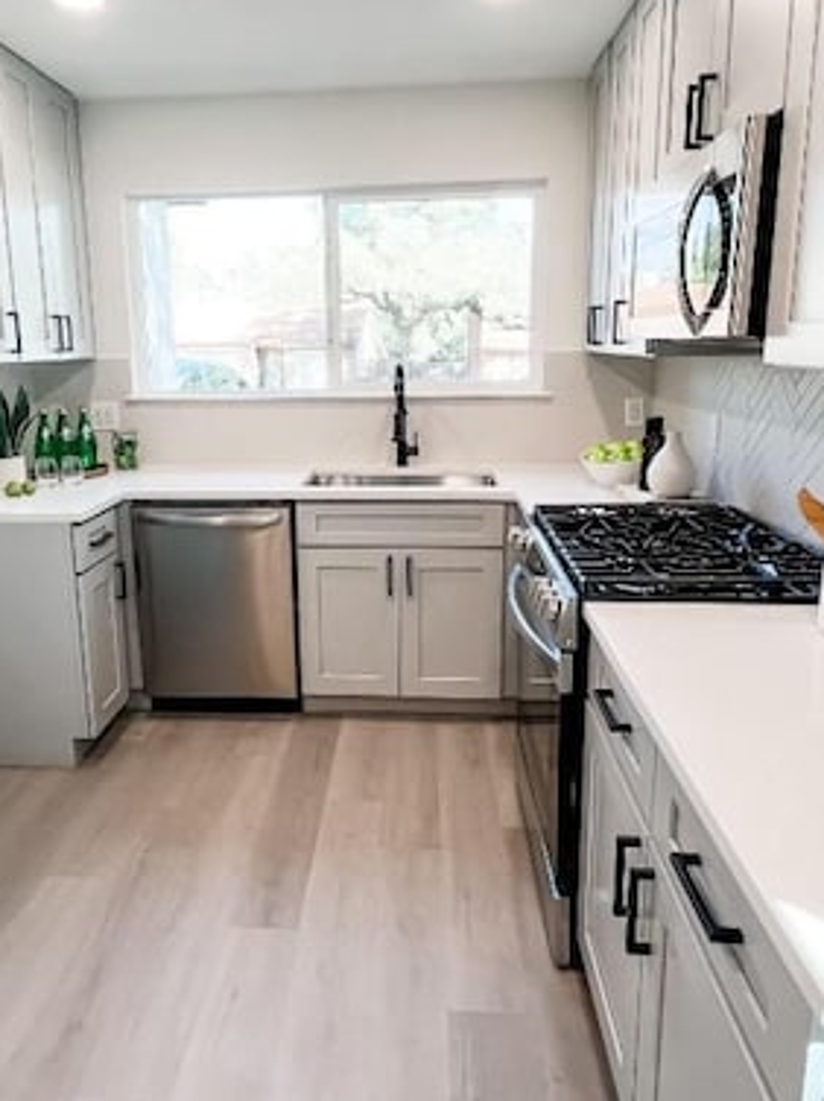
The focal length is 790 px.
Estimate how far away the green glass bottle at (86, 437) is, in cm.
338.7
